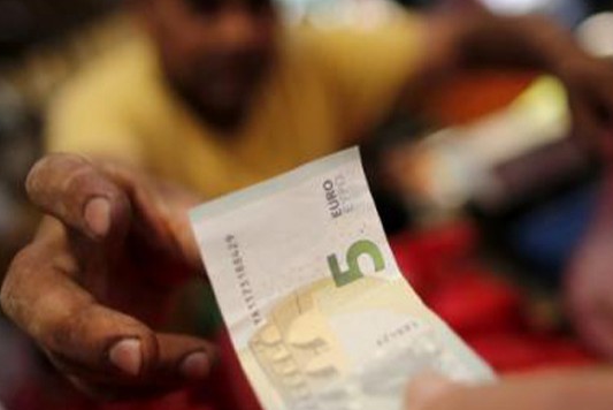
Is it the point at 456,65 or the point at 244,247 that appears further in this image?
the point at 456,65

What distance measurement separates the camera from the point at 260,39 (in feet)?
3.37

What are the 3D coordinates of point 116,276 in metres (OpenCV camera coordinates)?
(-0.10, 0.04, 0.38)

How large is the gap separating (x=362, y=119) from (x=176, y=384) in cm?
91

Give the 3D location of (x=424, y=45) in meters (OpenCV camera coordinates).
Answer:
(0.21, -0.28, 1.25)

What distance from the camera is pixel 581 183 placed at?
4.71ft

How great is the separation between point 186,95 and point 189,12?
12 cm

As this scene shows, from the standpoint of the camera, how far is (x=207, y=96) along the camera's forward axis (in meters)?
1.04

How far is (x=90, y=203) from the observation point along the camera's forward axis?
357 millimetres

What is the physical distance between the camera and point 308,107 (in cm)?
112

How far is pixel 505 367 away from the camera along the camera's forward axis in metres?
0.60

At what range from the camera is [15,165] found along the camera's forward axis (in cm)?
127

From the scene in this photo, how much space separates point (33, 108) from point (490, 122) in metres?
1.90

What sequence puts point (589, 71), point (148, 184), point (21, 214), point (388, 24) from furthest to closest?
point (388, 24), point (589, 71), point (21, 214), point (148, 184)

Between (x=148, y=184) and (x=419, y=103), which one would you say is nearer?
(x=148, y=184)

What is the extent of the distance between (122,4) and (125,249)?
141 inches

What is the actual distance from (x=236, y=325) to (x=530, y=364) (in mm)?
468

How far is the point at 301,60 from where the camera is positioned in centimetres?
117

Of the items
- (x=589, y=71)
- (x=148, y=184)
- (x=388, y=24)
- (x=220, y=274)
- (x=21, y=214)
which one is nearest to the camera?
(x=220, y=274)

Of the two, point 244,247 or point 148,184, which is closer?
point 244,247

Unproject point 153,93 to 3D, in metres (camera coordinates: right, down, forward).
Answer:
(-0.22, -0.16, 1.01)

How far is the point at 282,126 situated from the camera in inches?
41.1

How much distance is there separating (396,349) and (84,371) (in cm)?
15
